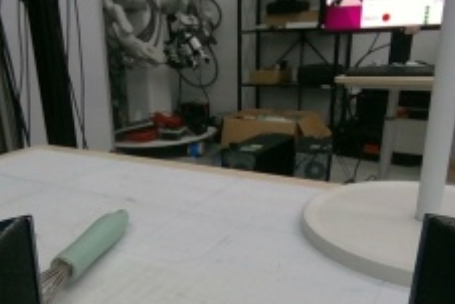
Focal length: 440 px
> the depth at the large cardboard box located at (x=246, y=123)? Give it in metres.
2.774 meters
